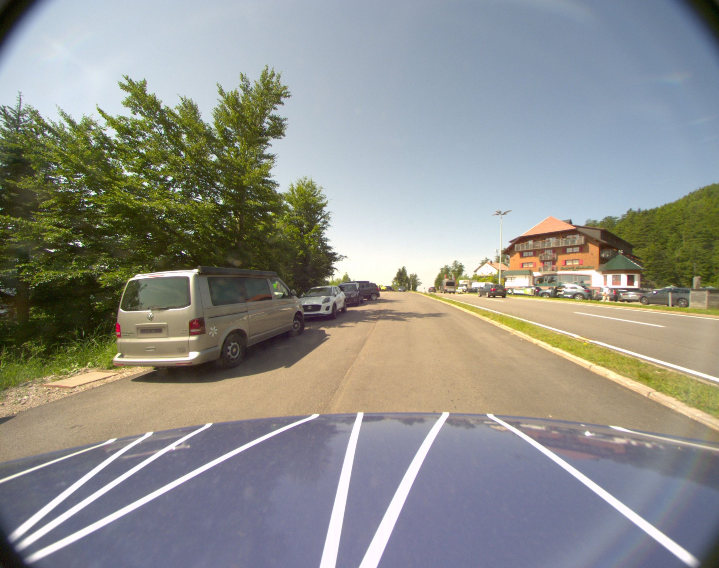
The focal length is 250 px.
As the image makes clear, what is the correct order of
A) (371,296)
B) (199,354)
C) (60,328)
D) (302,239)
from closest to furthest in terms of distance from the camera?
1. (199,354)
2. (60,328)
3. (302,239)
4. (371,296)

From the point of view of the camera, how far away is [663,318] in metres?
10.3

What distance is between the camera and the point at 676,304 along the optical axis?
18092 millimetres

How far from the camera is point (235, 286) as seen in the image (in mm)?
5377

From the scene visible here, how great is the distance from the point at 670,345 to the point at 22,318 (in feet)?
62.5

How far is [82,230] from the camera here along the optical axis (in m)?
8.99

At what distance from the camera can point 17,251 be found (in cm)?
692

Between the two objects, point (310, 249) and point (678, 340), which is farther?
point (310, 249)

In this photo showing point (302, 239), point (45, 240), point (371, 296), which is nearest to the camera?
point (45, 240)

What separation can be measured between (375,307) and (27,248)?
46.0 ft

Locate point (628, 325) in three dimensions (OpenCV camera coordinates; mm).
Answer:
(9261, 1346, 8731)

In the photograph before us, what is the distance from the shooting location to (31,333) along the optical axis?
855 centimetres

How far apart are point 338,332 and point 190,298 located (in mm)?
5251

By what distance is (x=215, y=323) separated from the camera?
181 inches

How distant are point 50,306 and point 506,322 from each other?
51.2 feet

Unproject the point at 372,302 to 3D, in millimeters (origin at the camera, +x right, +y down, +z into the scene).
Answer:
(960, 1314, 21103)

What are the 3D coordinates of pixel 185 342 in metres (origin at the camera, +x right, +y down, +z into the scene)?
(-2.89, 0.92, 4.18)

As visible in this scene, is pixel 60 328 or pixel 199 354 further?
pixel 60 328

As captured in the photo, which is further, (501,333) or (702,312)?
(702,312)

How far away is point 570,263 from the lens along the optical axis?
58789 mm

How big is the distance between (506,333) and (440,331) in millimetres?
1921

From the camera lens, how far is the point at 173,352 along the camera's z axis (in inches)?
162

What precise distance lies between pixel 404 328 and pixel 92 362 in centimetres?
828
